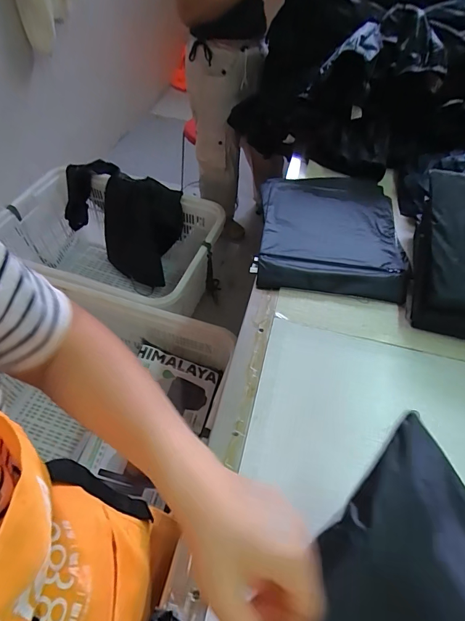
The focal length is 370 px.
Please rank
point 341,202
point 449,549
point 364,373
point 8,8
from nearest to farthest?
1. point 449,549
2. point 364,373
3. point 341,202
4. point 8,8

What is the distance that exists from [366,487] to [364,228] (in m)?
0.573

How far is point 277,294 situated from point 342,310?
0.118 metres

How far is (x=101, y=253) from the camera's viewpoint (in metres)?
1.725

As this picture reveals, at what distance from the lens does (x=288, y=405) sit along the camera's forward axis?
543mm

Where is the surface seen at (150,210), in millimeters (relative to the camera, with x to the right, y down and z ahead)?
(-323, -396, 1457)

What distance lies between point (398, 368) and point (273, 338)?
205 mm

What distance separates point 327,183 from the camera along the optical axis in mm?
871

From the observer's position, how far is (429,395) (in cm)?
56.1

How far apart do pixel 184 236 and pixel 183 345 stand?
61.4 centimetres

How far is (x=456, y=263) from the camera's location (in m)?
0.628

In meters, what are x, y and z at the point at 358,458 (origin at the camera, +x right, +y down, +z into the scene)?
(0.165, 0.195, 0.483)

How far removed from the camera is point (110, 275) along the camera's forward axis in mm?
1681

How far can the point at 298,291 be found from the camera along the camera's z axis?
67.6 cm

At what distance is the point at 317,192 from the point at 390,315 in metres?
0.360

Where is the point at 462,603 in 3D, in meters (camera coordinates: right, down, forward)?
(0.193, 0.246, 0.310)

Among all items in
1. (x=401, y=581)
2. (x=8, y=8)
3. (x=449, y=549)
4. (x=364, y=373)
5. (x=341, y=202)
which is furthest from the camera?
(x=8, y=8)

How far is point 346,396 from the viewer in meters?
0.550

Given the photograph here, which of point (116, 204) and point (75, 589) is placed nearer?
point (75, 589)

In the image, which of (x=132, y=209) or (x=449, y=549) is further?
(x=132, y=209)

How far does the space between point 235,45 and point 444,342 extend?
1126mm

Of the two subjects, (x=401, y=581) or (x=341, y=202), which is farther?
(x=341, y=202)

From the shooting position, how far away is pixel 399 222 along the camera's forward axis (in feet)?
2.717
